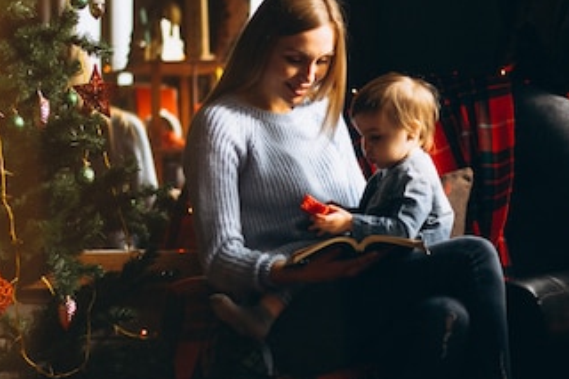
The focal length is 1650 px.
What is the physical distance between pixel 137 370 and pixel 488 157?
107cm

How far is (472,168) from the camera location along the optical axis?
4.37m

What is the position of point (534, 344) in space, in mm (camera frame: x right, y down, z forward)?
(564, 350, 3758)

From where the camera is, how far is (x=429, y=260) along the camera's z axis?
3.45m

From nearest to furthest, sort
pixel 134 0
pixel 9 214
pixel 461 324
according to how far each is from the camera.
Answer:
1. pixel 461 324
2. pixel 9 214
3. pixel 134 0

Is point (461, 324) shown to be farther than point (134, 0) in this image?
No

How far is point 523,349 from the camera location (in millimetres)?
3767

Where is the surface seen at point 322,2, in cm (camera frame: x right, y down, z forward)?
(8, -42, 369)

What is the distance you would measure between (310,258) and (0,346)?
1.12 metres

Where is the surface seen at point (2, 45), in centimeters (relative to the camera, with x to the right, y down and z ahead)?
(-68, -35, 396)

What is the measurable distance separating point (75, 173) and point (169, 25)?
3.37 metres

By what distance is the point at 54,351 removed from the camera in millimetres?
4076

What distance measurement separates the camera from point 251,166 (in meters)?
3.68

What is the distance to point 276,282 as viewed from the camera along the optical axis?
346cm

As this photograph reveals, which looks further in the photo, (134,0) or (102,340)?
(134,0)

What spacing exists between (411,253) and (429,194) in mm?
168

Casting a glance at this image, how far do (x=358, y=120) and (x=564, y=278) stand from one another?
0.67m

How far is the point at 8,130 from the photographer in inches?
156

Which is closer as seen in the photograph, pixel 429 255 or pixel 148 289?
pixel 429 255

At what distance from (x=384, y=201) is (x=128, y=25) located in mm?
6381

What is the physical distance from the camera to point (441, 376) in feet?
10.9

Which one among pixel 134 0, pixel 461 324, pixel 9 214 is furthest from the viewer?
pixel 134 0

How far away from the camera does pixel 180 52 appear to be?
7.33 m
